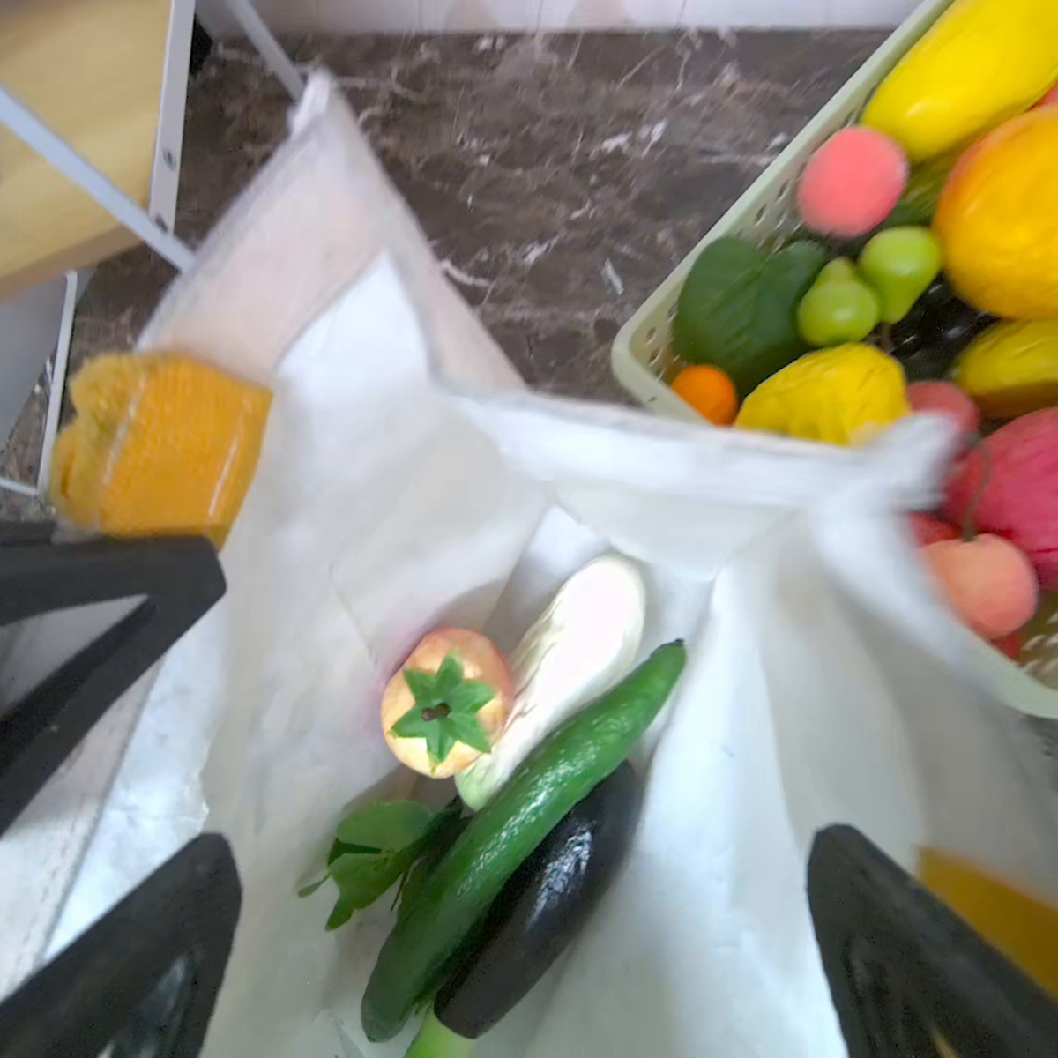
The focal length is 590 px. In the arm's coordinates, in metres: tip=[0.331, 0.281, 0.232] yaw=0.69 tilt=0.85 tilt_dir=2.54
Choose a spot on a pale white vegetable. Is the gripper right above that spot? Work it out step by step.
Pale white vegetable: at (572, 642)
Where the gripper would land: (646, 786)
Offset right in the picture: about -0.025 m
Offset up in the picture: about 0.057 m
Picture right, in the arm's axes = (cos(yaw), sin(yaw)) = (cos(0.69), sin(0.69)) = (0.771, 0.637)
Picture up, in the arm's axes = (-sin(yaw), cos(yaw)) = (-0.637, 0.771)
Move = offset right * picture right + offset up * picture up = -0.025 * (0.771, 0.637) + 0.057 * (-0.637, 0.771) = (-0.056, 0.028) m
New position = tip + move = (0.331, 0.281) + (-0.056, 0.028) = (0.275, 0.309) m
Distance to move = sqrt((-0.056)^2 + 0.028^2) = 0.063 m
Lined up (within 0.02 m)? 0.063 >= 0.02, so no
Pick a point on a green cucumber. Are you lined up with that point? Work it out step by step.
Green cucumber: at (522, 825)
Where the gripper would land: (646, 786)
Offset right in the picture: about -0.050 m
Offset up in the picture: about -0.013 m
Picture right, in the arm's axes = (cos(yaw), sin(yaw)) = (cos(0.69), sin(0.69)) = (0.771, 0.637)
Picture up, in the arm's axes = (-sin(yaw), cos(yaw)) = (-0.637, 0.771)
Move = offset right * picture right + offset up * picture up = -0.050 * (0.771, 0.637) + (-0.013) * (-0.637, 0.771) = (-0.030, -0.042) m
New position = tip + move = (0.331, 0.281) + (-0.030, -0.042) = (0.301, 0.239) m
Distance to move = sqrt((-0.030)^2 + (-0.042)^2) = 0.052 m
Lined up (within 0.02 m)? 0.052 >= 0.02, so no
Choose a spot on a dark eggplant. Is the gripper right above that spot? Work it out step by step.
Dark eggplant: at (540, 906)
Where the gripper would land: (646, 786)
Offset right in the picture: about -0.048 m
Offset up in the picture: about -0.044 m
Picture right, in the arm's axes = (cos(yaw), sin(yaw)) = (cos(0.69), sin(0.69)) = (0.771, 0.637)
Picture up, in the arm's axes = (-sin(yaw), cos(yaw)) = (-0.637, 0.771)
Move = offset right * picture right + offset up * picture up = -0.048 * (0.771, 0.637) + (-0.044) * (-0.637, 0.771) = (-0.009, -0.065) m
New position = tip + move = (0.331, 0.281) + (-0.009, -0.065) = (0.322, 0.216) m
Distance to move = sqrt((-0.009)^2 + (-0.065)^2) = 0.066 m
Lined up (within 0.02 m)? 0.066 >= 0.02, so no
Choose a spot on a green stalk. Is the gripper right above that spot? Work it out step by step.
Green stalk: at (447, 702)
Where the gripper would land: (646, 786)
Offset right in the picture: about -0.069 m
Offset up in the picture: about 0.032 m
Picture right, in the arm's axes = (cos(yaw), sin(yaw)) = (cos(0.69), sin(0.69)) = (0.771, 0.637)
Picture up, in the arm's axes = (-sin(yaw), cos(yaw)) = (-0.637, 0.771)
Move = offset right * picture right + offset up * picture up = -0.069 * (0.771, 0.637) + 0.032 * (-0.637, 0.771) = (-0.074, -0.019) m
New position = tip + move = (0.331, 0.281) + (-0.074, -0.019) = (0.257, 0.262) m
Distance to move = sqrt((-0.074)^2 + (-0.019)^2) = 0.076 m
Lined up (within 0.02 m)? 0.076 >= 0.02, so no
